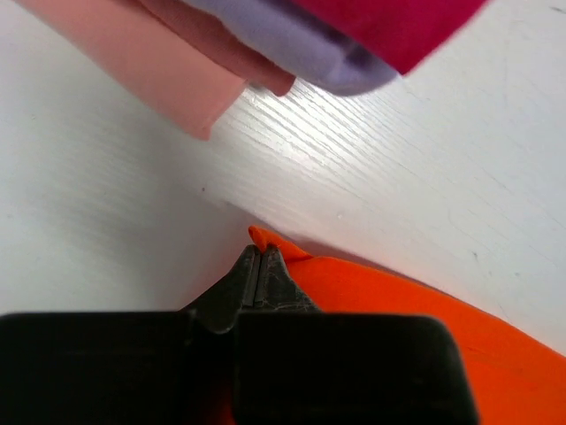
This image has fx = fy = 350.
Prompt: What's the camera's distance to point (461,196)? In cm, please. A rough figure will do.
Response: 19 cm, roughly.

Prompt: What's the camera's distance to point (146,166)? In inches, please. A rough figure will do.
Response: Approximately 6 in.

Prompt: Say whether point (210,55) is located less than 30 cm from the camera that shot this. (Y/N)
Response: Y

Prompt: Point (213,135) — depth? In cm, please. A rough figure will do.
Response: 16 cm.

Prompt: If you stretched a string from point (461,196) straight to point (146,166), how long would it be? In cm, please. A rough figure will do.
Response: Roughly 16 cm.

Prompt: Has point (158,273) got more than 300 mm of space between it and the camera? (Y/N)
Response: N

